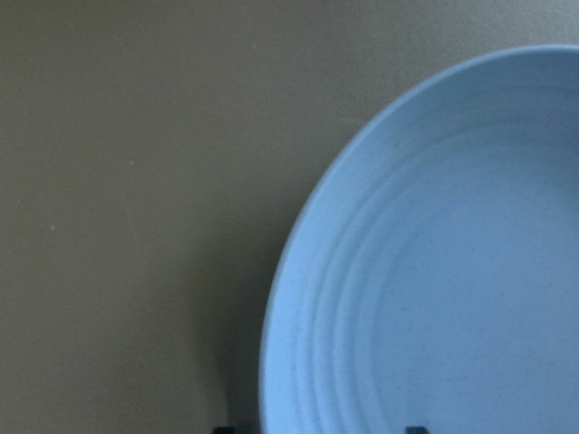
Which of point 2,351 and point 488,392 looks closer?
point 2,351

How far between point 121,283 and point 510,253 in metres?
0.15

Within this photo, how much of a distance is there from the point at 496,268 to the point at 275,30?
0.13m

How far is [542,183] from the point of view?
6.81 inches

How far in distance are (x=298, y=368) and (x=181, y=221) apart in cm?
6.7

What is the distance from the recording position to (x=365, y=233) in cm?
15.6

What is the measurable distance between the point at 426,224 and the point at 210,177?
86 millimetres

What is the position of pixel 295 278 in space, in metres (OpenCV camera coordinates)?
(0.002, 0.020, 0.138)

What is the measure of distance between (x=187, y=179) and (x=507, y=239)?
0.13 metres

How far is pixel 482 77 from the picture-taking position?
14.7 cm

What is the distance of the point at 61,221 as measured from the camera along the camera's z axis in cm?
14.9

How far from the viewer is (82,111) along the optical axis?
15.1 centimetres

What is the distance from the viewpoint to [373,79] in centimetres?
16.9

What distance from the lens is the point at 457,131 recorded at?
0.16 m

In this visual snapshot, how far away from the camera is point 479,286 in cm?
16.8

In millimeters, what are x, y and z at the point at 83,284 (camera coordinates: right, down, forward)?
(-73, 23, 149)

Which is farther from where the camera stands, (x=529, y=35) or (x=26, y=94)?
(x=529, y=35)

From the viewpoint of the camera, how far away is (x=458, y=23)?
0.576ft

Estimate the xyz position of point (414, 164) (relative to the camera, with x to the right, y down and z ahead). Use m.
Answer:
(0.047, -0.021, 0.158)

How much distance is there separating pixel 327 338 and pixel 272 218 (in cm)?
4.9
